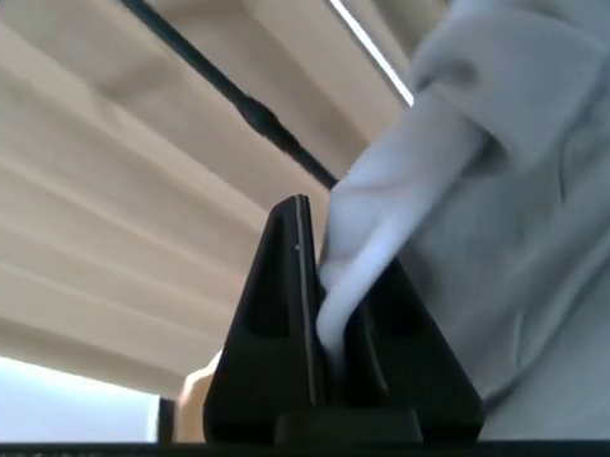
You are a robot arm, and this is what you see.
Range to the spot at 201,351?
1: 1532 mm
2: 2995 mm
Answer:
1
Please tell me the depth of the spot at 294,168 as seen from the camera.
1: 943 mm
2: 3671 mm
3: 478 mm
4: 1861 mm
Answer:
1
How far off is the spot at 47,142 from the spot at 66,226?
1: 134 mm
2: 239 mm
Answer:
2
